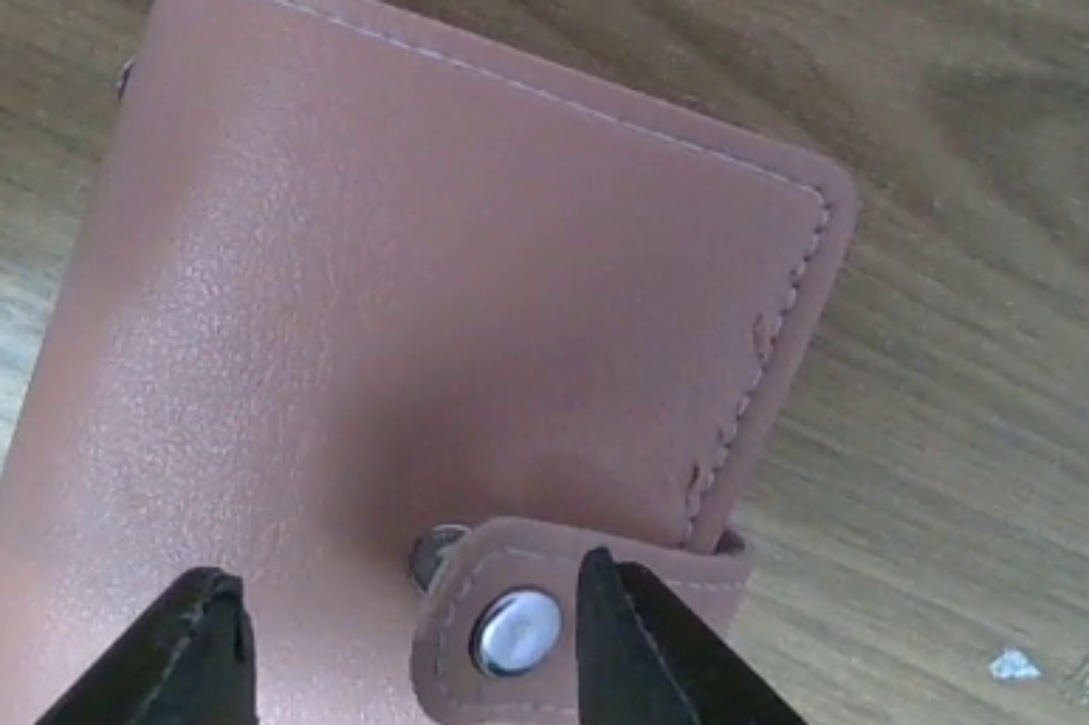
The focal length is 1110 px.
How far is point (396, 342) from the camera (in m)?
0.110
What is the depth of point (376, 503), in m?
0.114
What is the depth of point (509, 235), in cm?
10.8
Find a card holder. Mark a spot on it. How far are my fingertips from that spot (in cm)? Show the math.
Where the fingertips would meet: at (416, 629), depth ≈ 9.6 cm
Card holder: at (416, 286), depth ≈ 10.9 cm
Forward = object depth - fingertip depth = 10.9 - 9.6 = 1.3 cm
Right of the fingertips ≈ 0.0 cm
Down from the fingertips ≈ -2.9 cm
Total distance = √(forward² + right² + down²) = √(1.3² + 0.0² + (-2.9)²) = 3.2 cm
